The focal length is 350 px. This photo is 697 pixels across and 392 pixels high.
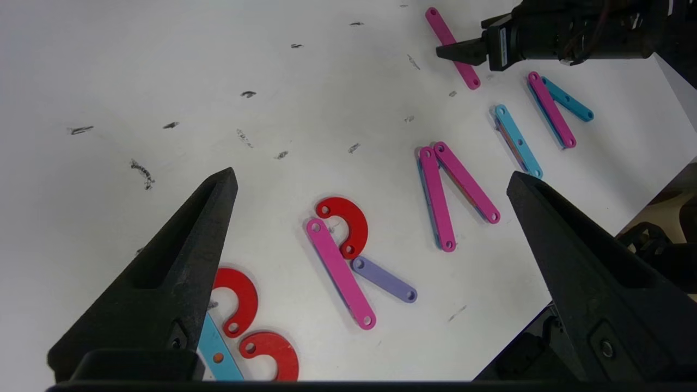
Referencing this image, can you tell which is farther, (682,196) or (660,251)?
(682,196)

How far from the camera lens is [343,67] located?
16.99 inches

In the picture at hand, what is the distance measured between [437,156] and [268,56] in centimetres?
23.6

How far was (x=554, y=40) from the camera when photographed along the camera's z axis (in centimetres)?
35.8

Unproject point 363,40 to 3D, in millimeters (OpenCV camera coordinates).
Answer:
(24, -195, 448)

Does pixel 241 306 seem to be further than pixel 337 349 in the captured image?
No

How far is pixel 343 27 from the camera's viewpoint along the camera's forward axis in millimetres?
443

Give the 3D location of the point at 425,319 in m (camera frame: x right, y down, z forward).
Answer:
(0.093, 0.146, 0.406)

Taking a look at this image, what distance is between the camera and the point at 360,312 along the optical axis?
36.9cm

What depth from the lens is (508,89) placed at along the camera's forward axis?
1.694 ft

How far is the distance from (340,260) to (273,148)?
5.50 inches

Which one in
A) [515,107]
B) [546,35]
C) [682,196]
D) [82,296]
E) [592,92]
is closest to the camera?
[82,296]

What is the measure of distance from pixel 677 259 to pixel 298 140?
662mm

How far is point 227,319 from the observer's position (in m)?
0.33

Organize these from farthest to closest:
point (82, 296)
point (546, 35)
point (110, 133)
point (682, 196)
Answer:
point (682, 196) > point (546, 35) > point (110, 133) > point (82, 296)

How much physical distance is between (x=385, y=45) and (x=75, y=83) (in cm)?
34.7

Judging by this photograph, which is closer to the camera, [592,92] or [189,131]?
[189,131]

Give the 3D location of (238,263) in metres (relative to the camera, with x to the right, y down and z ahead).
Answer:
(-0.106, 0.070, 0.349)

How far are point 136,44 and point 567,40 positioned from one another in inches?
17.23

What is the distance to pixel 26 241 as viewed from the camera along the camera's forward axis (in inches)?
11.69

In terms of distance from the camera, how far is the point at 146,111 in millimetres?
348

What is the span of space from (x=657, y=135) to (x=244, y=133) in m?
0.71

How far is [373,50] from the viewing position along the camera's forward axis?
45.1 centimetres
